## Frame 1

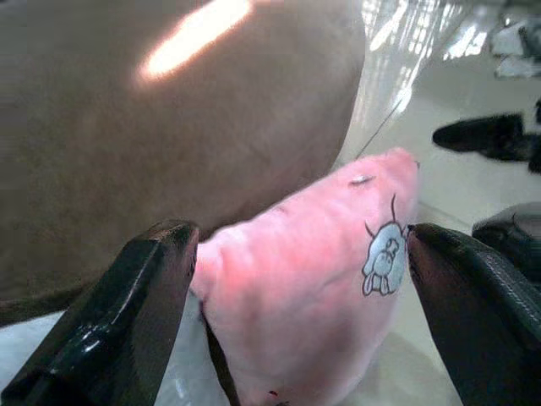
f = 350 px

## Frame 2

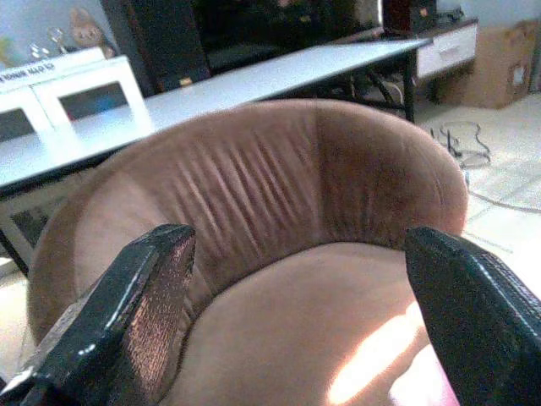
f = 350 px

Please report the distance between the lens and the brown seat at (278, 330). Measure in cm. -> 63.6 centimetres
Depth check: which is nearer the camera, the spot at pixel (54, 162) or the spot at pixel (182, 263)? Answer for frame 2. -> the spot at pixel (182, 263)
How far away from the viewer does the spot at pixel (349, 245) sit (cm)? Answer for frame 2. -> 84.9 centimetres
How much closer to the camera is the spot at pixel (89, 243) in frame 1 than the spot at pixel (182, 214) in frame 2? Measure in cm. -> 47.4 centimetres
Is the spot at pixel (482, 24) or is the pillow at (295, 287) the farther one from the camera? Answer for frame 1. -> the spot at pixel (482, 24)
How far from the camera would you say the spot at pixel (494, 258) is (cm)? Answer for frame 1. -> 7.3 centimetres
